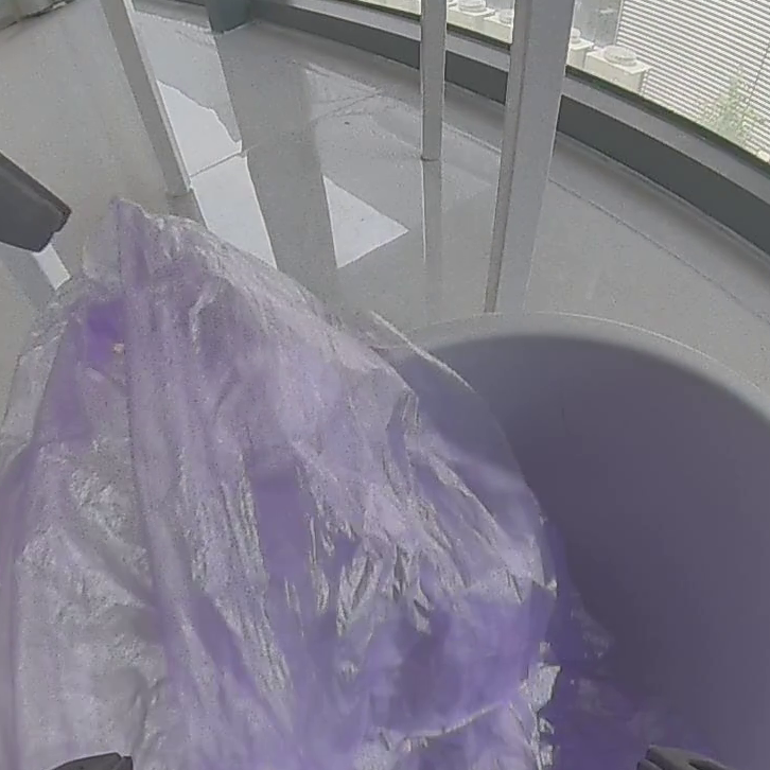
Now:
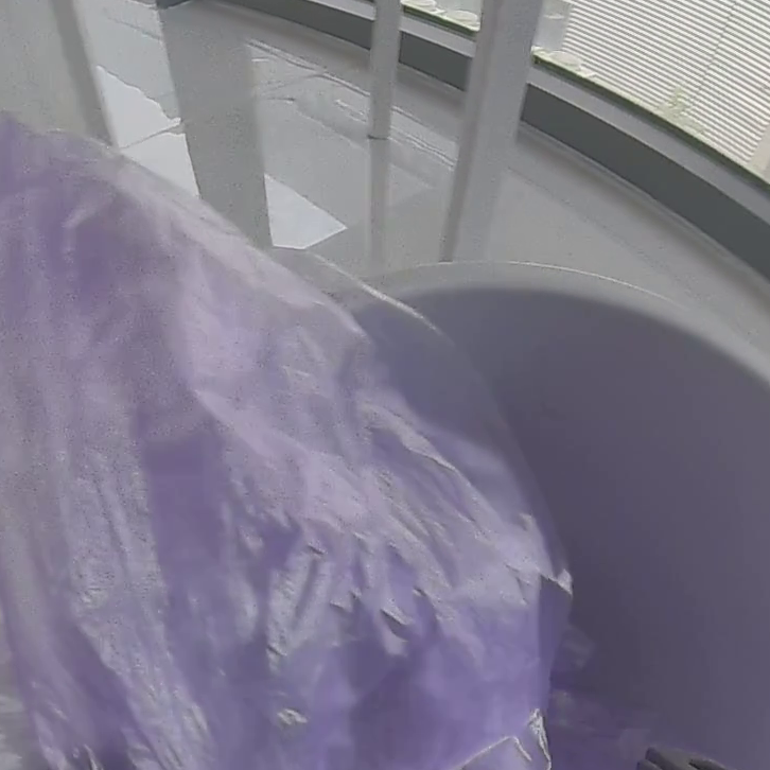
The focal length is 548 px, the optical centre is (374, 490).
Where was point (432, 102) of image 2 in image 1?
[479, 117]
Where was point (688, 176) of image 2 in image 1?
[732, 185]
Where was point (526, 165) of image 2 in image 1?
[570, 178]
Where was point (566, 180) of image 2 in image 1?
[613, 193]
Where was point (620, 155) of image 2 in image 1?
[665, 165]
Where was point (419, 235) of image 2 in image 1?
[471, 255]
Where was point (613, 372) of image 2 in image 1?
[627, 402]
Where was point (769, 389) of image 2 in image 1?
[762, 416]
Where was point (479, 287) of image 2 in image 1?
[507, 337]
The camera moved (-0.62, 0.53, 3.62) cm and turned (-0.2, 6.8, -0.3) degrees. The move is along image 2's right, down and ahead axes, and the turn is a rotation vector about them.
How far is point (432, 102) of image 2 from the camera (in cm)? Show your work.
In image 1: (479, 117)
Lens distortion: too large to triangulate
Depth by eye ≈ 65.9 cm
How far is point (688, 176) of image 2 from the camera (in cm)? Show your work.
In image 1: (732, 185)
Lens distortion: too large to triangulate
Depth by eye ≈ 50.4 cm
